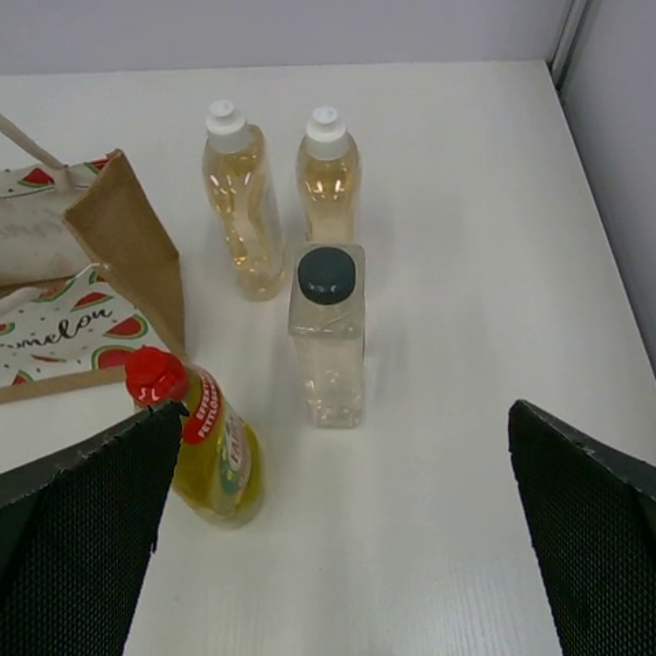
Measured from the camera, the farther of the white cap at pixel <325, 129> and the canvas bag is the canvas bag.
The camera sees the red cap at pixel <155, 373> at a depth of 26.2 centimeters.
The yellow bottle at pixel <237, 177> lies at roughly 40.6 centimeters from the camera.
